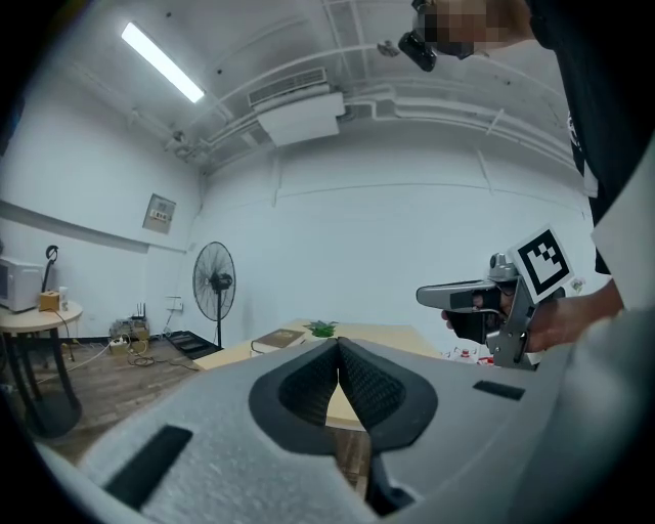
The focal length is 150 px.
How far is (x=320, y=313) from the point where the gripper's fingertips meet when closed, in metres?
1.45

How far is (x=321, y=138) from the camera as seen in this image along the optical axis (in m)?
1.77

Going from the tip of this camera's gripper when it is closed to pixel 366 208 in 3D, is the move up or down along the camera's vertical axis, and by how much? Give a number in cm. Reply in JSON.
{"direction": "up", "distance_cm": 60.3}

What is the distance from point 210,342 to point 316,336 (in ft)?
7.27

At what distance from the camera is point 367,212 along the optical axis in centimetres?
149.0

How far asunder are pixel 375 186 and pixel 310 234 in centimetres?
85.5

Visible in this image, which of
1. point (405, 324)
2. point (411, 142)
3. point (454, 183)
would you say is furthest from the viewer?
point (411, 142)

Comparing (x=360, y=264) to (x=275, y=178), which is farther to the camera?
(x=275, y=178)

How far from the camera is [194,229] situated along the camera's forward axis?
85.72 inches

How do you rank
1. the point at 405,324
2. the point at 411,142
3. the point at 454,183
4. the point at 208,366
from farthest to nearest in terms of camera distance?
the point at 411,142 > the point at 454,183 > the point at 405,324 > the point at 208,366

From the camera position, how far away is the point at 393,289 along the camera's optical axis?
4.409ft

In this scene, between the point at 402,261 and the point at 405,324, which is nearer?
the point at 405,324

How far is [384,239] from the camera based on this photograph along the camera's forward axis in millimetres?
1419

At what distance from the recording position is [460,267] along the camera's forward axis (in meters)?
1.21

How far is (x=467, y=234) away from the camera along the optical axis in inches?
48.02

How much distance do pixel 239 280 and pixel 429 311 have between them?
6.936 feet

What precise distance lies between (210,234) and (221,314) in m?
1.41

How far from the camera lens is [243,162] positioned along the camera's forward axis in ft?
6.85

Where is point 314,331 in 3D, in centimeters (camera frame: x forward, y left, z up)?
(70.6, 7.5, -33.1)

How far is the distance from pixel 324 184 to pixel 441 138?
1624 mm

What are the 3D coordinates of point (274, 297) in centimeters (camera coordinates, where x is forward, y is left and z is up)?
(162.8, 61.2, -38.6)

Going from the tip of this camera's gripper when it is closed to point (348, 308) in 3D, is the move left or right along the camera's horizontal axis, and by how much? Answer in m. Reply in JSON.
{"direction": "right", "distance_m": 0.163}

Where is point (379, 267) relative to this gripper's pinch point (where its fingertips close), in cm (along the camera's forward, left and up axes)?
(128.9, -44.5, 0.4)

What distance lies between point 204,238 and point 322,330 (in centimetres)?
251.9

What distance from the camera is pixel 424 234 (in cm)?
133.1

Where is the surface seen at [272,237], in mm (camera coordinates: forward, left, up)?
(1726, 670, 285)
